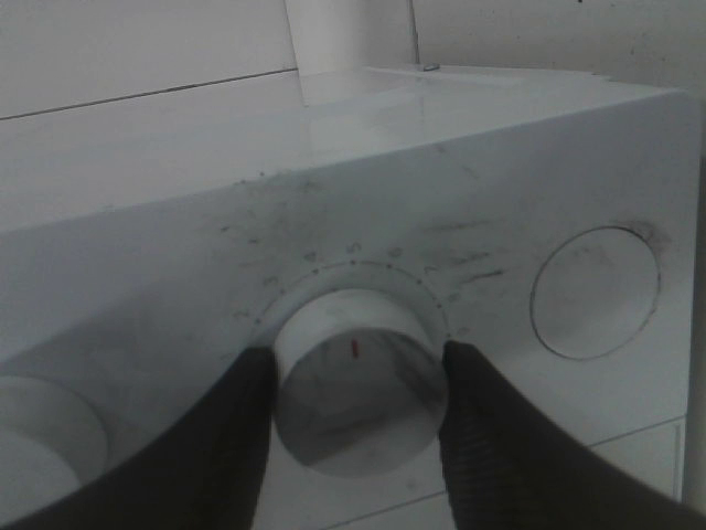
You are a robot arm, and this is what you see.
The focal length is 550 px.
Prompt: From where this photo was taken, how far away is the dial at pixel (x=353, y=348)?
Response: Roughly 10.9 cm.

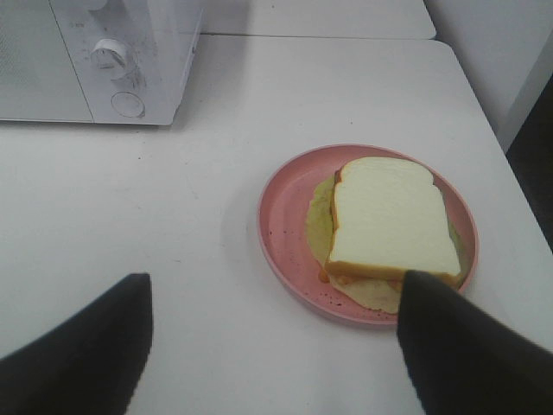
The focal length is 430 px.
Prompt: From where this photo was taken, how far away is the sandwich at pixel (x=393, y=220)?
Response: Roughly 38.3 cm.

